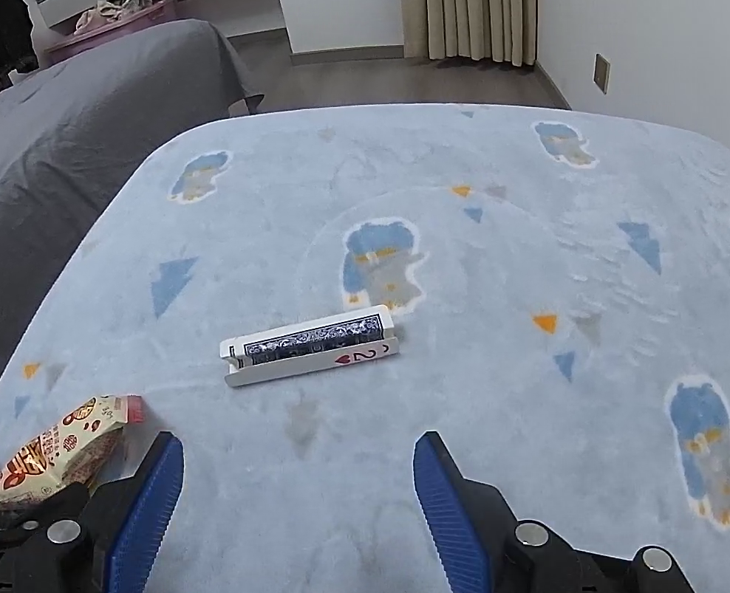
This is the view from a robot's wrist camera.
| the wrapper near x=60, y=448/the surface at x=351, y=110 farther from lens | surface at x=351, y=110 |
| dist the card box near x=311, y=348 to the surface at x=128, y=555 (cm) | 17 |
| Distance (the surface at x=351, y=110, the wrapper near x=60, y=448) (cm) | 42 |
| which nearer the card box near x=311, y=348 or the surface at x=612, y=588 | surface at x=612, y=588 |
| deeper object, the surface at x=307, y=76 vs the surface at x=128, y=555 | surface at x=307, y=76 |
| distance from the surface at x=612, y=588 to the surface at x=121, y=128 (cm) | 89 |
